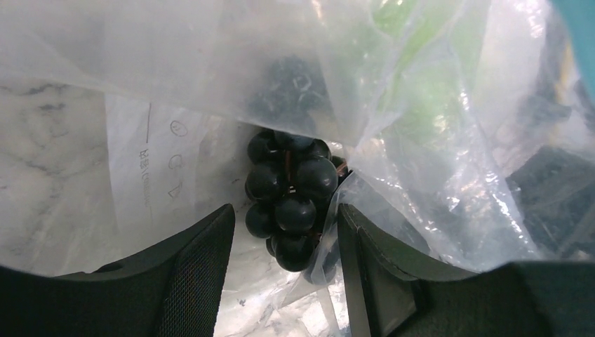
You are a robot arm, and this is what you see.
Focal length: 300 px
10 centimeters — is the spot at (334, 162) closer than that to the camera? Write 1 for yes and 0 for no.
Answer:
0
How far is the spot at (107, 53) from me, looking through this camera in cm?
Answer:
Approx. 11.2 centimeters.
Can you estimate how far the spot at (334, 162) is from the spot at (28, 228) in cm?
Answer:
Approx. 13.7 centimeters.
